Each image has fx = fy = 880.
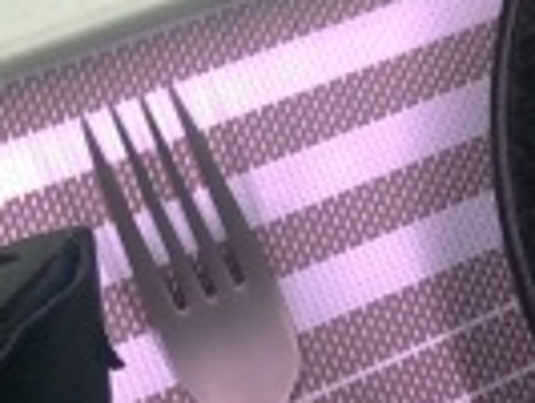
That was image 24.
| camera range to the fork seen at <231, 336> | 0.169 m |
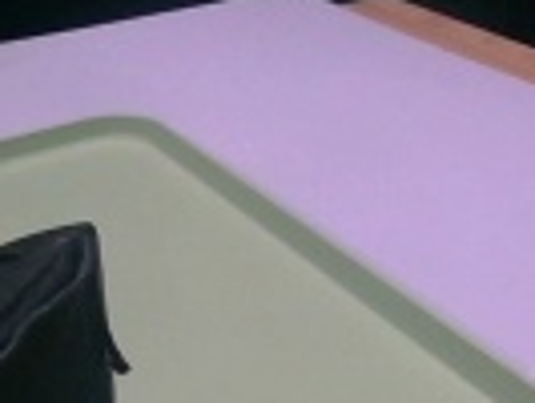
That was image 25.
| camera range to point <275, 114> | 0.532 m |
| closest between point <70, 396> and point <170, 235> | Point <70, 396> |
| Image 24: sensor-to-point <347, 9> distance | 0.187 m |
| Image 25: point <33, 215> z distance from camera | 0.433 m |
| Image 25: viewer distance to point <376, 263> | 0.383 m |
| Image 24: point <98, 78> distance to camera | 0.183 m |
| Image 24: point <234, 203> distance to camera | 0.171 m |
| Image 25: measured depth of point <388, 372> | 0.312 m |
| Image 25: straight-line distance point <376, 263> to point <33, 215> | 0.166 m |
